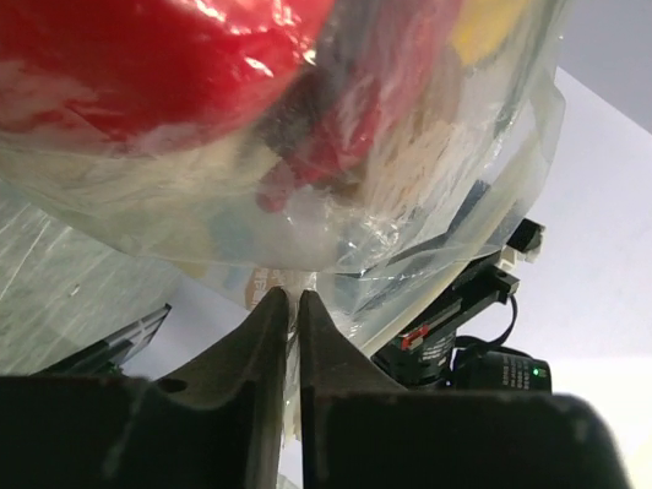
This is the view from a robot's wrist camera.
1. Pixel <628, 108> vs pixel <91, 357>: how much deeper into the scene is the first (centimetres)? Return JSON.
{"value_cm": 36.8}
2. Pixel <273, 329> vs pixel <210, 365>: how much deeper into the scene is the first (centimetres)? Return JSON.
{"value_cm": 2.3}
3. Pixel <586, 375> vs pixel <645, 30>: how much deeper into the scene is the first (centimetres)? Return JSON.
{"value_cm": 18.2}
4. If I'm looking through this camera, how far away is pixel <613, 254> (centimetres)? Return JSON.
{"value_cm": 84.9}
